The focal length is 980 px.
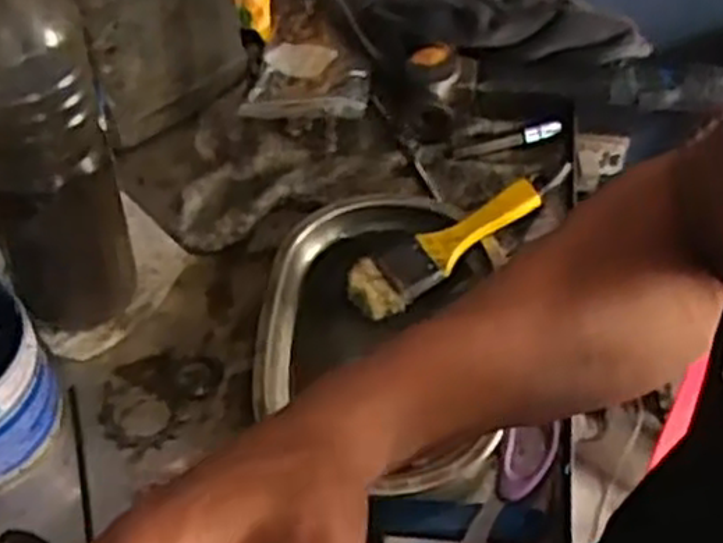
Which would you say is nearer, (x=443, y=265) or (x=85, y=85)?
(x=85, y=85)

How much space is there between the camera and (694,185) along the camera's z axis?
41.8 centimetres

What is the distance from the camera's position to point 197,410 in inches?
24.13

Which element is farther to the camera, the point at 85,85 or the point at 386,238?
the point at 386,238

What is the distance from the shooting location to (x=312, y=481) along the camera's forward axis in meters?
0.316

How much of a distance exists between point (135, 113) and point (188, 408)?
0.242m

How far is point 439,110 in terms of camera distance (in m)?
0.727

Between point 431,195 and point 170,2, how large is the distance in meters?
0.225

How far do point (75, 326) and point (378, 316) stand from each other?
198 millimetres

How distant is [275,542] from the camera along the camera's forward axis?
0.974 feet

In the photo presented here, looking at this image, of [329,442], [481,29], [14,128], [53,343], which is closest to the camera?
[329,442]

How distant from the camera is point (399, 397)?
35.3cm

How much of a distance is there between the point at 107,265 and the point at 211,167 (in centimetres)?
12.5

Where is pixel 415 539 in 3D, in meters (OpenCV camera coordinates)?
(0.031, 0.152, 0.554)

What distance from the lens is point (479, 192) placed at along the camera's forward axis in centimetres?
70.8

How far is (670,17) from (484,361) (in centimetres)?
100.5

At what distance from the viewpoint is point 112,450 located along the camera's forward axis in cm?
59.5

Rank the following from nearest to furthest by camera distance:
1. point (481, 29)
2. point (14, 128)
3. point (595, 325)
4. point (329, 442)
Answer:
point (329, 442), point (595, 325), point (14, 128), point (481, 29)

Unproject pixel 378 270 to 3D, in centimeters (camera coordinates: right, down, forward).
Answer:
(1.1, 0.0, 64.2)

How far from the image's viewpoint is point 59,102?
0.512m

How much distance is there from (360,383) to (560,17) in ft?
1.558

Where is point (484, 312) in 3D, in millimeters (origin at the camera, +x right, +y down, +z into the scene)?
(49, 16, 390)

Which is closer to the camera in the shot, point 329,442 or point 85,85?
point 329,442
